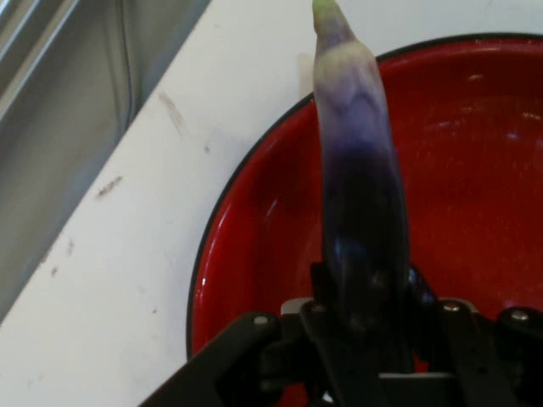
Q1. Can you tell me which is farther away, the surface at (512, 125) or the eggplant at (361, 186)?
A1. the surface at (512, 125)

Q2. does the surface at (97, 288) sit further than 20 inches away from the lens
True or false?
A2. false

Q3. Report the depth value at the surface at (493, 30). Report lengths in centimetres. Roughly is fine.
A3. ~25 centimetres

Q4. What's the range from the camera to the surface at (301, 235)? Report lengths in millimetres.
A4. ~256 millimetres

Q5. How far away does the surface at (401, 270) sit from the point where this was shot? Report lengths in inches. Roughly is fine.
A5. ~6 inches

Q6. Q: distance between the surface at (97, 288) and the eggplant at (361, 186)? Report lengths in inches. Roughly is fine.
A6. ~7 inches

